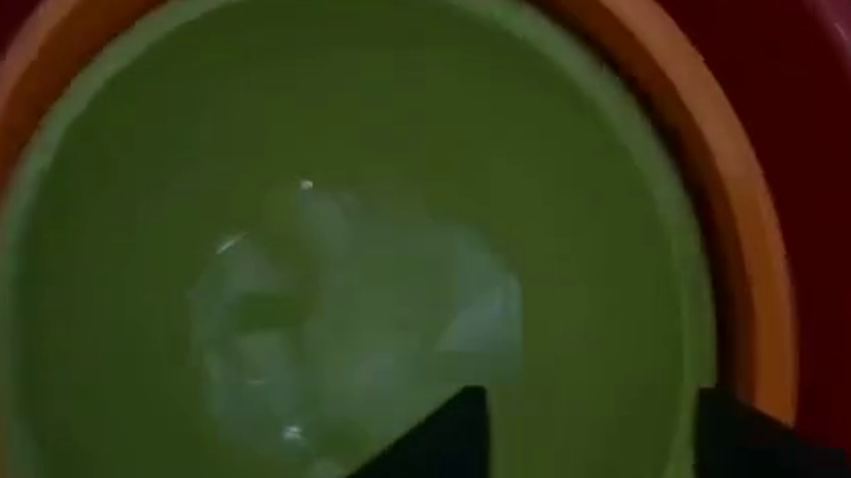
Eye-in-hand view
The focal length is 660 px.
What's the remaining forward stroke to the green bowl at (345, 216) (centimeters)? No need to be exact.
9 centimeters
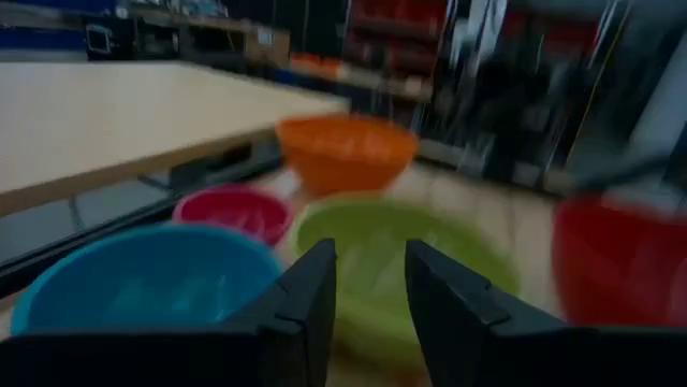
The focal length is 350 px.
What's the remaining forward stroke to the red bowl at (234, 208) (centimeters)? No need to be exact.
27 centimeters
